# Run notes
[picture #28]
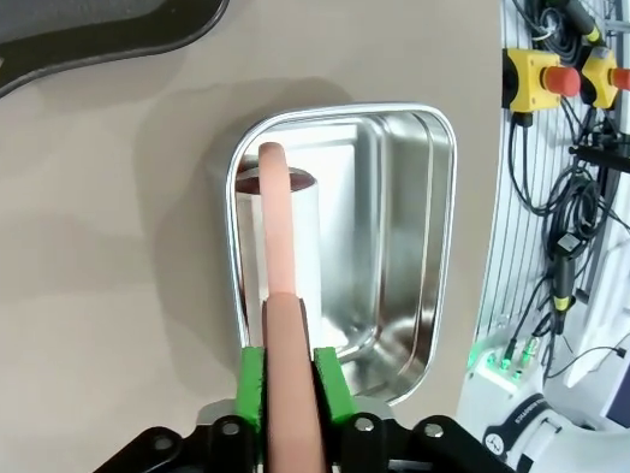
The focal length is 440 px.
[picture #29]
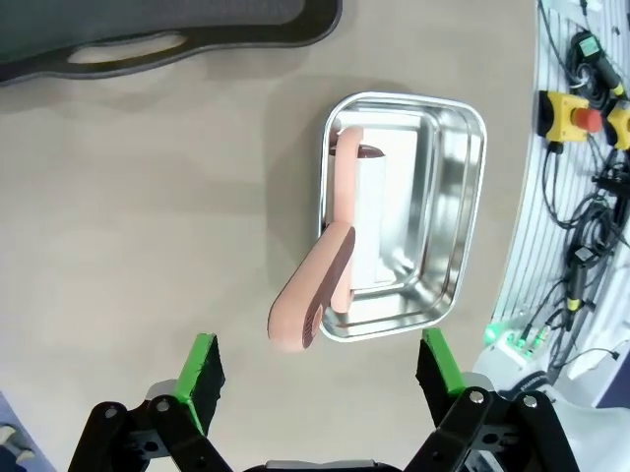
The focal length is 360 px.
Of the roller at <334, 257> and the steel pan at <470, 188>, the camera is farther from the steel pan.
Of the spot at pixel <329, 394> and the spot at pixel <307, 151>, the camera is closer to the spot at pixel <307, 151>.
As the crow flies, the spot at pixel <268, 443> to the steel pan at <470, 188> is 364 mm.
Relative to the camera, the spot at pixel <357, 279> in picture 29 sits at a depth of 267 mm.
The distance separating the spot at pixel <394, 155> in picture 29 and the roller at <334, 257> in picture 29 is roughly 137 mm.
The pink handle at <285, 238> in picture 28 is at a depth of 164 mm.
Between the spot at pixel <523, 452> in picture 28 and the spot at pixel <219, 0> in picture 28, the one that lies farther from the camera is the spot at pixel <523, 452> in picture 28.
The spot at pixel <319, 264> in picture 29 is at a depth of 177 mm.
